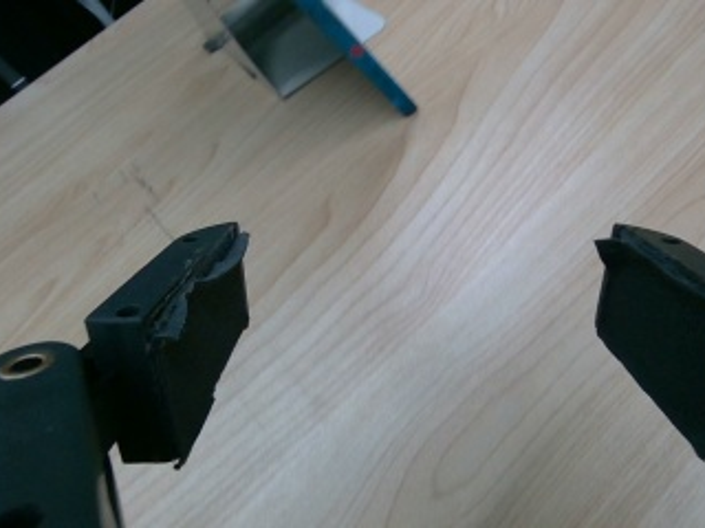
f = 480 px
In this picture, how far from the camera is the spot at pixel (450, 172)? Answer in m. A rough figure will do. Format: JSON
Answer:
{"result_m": 0.22}
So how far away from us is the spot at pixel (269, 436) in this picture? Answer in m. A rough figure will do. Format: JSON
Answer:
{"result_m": 0.18}
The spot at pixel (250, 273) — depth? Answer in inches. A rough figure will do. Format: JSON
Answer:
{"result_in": 9}
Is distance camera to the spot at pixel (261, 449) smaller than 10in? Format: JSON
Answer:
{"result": true}
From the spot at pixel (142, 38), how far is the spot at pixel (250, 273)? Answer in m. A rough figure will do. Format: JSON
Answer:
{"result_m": 0.29}
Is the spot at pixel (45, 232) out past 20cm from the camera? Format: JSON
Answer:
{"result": true}
